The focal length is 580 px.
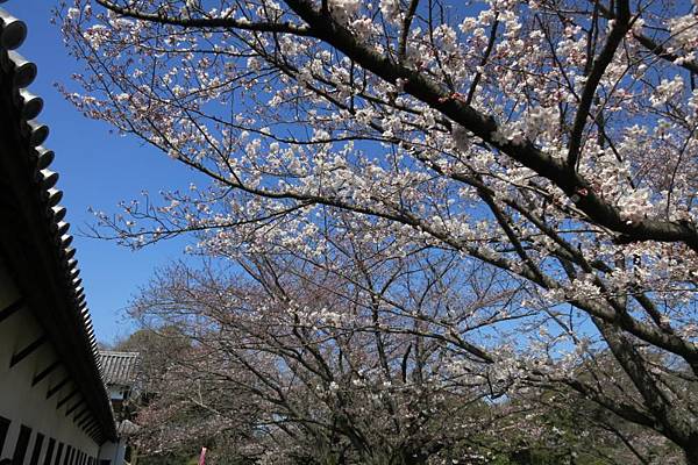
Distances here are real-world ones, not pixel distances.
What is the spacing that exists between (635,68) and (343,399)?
8.06 meters

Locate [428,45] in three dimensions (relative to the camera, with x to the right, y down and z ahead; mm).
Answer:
(512, -1199, 3754)

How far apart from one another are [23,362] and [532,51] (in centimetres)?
466

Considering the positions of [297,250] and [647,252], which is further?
[297,250]

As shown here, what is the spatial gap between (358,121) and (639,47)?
8.00 feet

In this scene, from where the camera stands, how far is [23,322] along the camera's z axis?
4293mm

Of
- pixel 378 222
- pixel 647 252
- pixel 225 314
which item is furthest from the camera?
pixel 225 314

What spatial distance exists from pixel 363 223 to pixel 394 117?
121 inches

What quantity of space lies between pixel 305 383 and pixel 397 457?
2203mm

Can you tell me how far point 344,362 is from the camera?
450 inches

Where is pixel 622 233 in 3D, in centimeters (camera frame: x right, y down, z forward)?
(146, 0, 312)

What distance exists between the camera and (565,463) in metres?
15.5

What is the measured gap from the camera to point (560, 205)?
3592 millimetres

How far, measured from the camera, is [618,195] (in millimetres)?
3609

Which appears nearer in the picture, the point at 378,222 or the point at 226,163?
the point at 226,163

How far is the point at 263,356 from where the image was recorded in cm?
1273

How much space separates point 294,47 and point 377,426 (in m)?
7.95

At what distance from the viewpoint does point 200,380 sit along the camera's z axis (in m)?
12.3

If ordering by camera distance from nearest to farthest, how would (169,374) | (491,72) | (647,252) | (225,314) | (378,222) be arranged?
(491,72), (647,252), (378,222), (225,314), (169,374)

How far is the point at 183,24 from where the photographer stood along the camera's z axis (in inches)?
126

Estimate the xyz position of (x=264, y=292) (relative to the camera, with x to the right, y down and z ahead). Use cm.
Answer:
(-161, 114, 1116)

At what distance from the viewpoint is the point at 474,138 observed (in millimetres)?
4383

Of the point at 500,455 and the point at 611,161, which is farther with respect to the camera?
the point at 500,455
